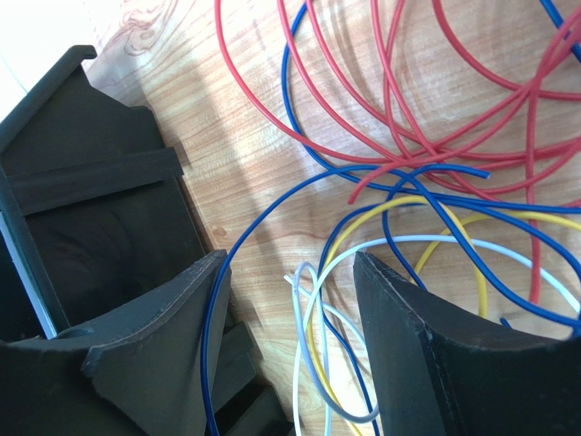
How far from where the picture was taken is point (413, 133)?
0.12 metres

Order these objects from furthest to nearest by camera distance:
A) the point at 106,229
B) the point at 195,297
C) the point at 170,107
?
1. the point at 170,107
2. the point at 106,229
3. the point at 195,297

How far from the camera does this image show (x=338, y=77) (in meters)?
0.13

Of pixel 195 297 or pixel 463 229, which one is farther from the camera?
pixel 463 229

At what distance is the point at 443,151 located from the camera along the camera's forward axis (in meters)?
0.12

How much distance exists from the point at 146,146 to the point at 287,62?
79 millimetres

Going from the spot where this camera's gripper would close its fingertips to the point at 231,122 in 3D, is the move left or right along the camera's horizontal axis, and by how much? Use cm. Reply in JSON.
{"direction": "left", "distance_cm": 2.7}

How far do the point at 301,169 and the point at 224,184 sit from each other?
0.143 feet

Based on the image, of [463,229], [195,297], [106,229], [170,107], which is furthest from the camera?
[170,107]

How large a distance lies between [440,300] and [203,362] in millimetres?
66

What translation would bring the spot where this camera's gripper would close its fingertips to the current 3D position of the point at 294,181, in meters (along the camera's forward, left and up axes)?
(0.007, 0.000, 0.031)

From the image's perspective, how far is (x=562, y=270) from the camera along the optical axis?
0.11 meters

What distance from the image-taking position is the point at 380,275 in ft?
0.38

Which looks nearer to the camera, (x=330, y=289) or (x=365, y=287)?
(x=365, y=287)

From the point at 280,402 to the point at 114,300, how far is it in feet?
0.35

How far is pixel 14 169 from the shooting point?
13.2cm

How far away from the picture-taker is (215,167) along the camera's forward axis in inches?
7.07

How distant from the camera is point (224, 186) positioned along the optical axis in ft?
0.59

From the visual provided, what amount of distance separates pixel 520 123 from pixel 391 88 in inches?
1.55

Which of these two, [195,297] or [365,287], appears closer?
[195,297]

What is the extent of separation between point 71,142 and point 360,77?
11.2 centimetres

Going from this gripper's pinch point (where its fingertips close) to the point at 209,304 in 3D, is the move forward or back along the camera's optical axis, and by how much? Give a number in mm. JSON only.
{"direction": "back", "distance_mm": 33}

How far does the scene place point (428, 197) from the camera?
0.12 meters

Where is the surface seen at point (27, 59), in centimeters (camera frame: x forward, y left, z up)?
(24.1, 16.2, 9.8)

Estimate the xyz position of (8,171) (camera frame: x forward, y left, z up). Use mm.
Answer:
(131, 94, 15)

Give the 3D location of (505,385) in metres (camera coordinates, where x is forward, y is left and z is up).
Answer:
(0.049, -0.027, -0.021)

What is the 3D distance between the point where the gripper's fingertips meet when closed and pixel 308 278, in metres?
0.02
